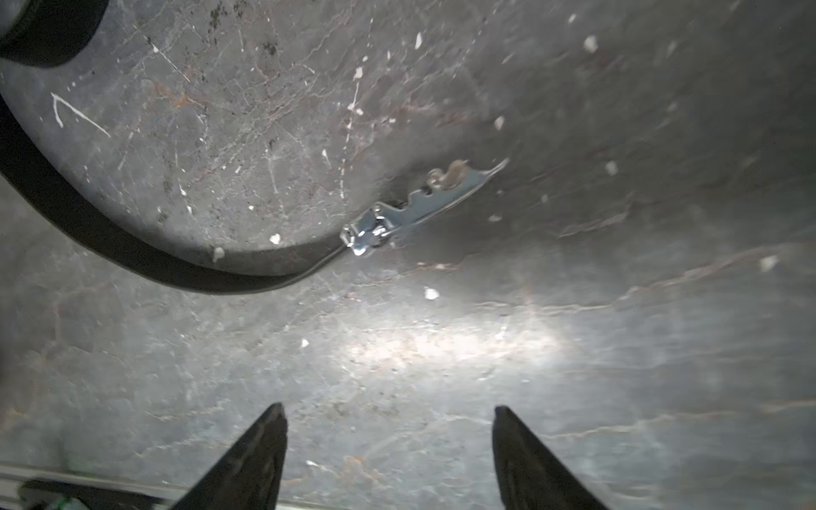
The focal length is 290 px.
(1) You're trying to reach the loose belt at x=132, y=260. Move left or right?
Solution: Left for the loose belt at x=132, y=260.
(2) how much further forward from the gripper tips to the loose belt at x=132, y=260
Use m.
Solution: It's 0.136 m.
